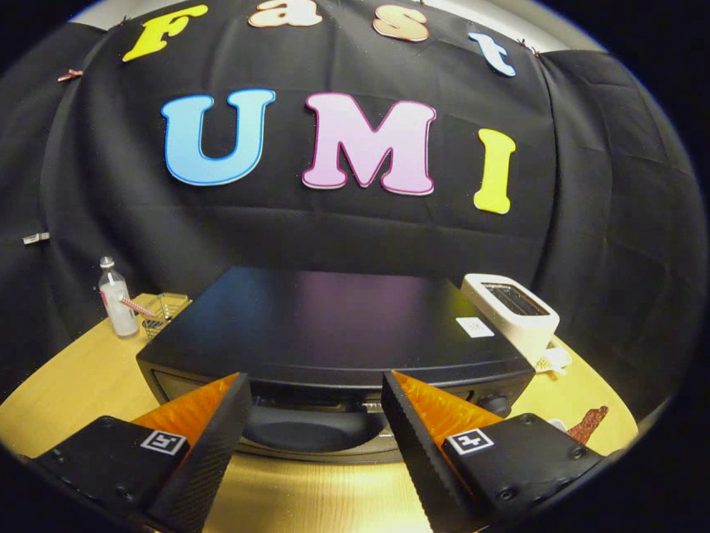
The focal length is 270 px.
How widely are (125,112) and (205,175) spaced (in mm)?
398

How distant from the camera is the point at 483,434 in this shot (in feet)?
0.220

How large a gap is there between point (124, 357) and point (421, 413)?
1.727 feet

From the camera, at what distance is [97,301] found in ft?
1.837

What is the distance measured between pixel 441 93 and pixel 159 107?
83.1 cm

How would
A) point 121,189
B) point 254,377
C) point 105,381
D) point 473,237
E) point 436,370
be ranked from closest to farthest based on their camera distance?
1. point 254,377
2. point 436,370
3. point 105,381
4. point 121,189
5. point 473,237

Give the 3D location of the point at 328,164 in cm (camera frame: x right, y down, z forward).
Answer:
(-6.1, -30.2, 65.1)

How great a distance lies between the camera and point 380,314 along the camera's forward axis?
0.832 ft

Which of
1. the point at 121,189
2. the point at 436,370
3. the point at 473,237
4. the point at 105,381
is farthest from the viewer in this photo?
the point at 473,237

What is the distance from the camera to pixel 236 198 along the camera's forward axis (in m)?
0.630

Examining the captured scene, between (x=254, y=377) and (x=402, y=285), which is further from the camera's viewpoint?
(x=402, y=285)

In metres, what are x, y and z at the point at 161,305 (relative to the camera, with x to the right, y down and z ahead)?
(-0.498, 0.120, 0.568)

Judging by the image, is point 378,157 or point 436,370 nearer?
point 436,370

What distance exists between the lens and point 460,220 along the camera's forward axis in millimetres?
768

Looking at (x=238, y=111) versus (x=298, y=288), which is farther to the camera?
(x=238, y=111)

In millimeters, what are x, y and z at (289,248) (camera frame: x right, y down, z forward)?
(-171, -54, 699)

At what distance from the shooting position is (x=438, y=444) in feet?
0.235

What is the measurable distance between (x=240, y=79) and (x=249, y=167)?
317mm

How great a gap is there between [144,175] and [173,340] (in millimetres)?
667

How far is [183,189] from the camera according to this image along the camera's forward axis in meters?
0.588

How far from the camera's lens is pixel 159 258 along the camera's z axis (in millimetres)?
621

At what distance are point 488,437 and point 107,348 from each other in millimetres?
614

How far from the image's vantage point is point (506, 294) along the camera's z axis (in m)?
0.423
